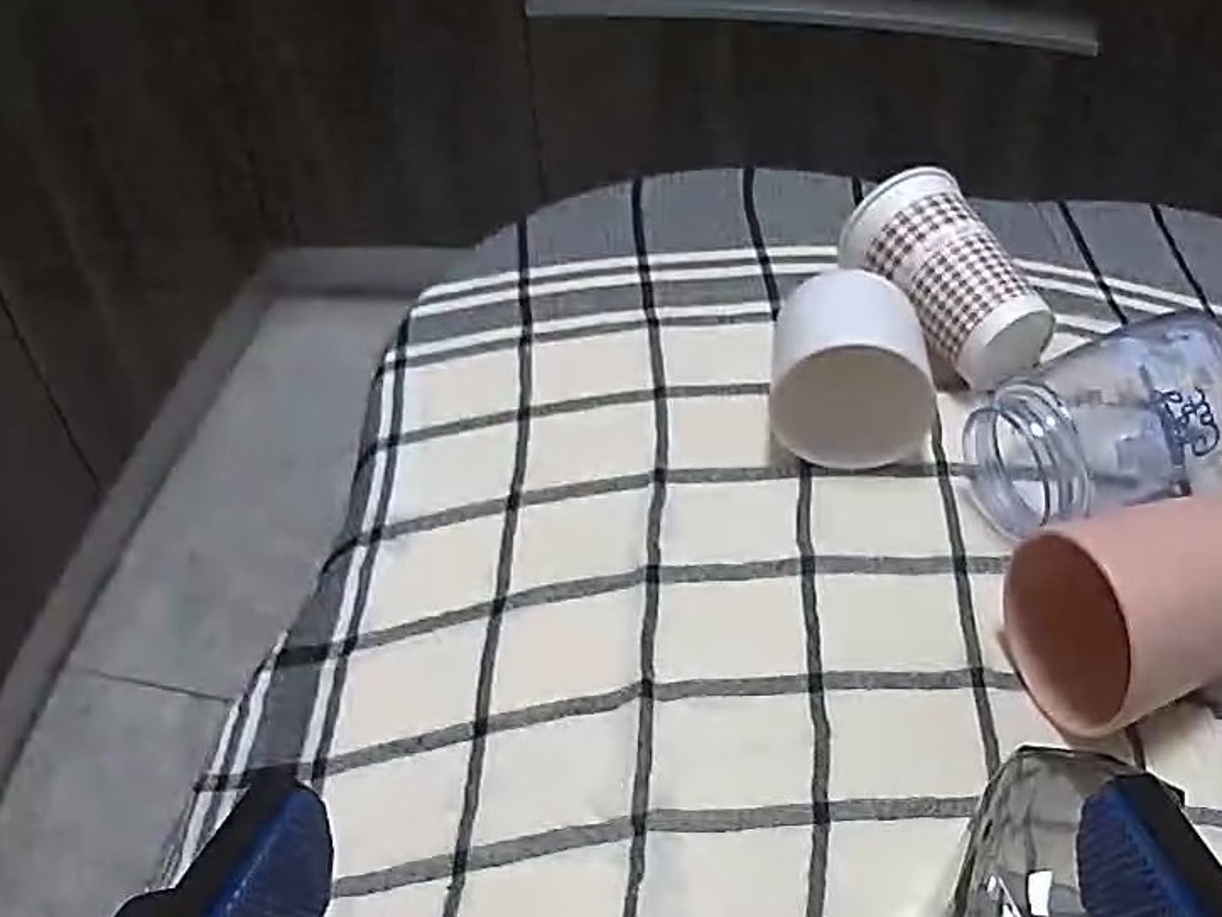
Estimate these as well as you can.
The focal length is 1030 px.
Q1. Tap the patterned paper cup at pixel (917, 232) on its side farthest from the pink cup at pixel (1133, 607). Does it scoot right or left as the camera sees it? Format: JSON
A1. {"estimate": "right"}

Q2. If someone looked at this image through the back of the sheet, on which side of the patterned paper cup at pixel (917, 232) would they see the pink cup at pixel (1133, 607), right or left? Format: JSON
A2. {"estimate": "left"}

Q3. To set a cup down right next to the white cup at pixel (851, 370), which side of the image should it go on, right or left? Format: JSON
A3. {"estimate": "right"}

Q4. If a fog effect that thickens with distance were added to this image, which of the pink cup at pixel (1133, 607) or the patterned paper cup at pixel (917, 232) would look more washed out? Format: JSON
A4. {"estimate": "the patterned paper cup"}

